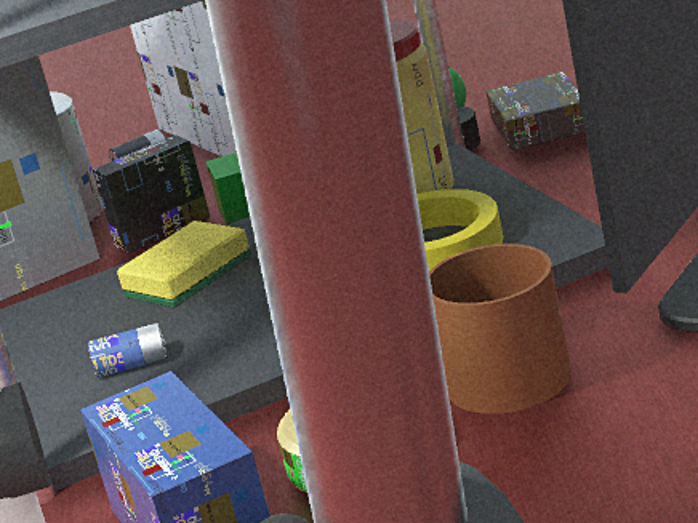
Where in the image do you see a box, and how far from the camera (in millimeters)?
[151,192], 1432 millimeters

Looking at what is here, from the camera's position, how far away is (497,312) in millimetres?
1055

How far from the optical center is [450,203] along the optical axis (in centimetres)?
130.0

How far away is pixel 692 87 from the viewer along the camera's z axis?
37.50 inches

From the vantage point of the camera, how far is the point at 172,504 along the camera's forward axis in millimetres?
949

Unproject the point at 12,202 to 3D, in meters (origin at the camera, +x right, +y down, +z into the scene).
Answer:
(-0.270, -0.047, 1.386)

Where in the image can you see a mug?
[500, 335]

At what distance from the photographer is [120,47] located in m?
1.981

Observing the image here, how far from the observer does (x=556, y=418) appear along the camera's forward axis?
3.501ft

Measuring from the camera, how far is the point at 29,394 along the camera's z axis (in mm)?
1208

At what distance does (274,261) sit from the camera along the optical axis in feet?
2.175
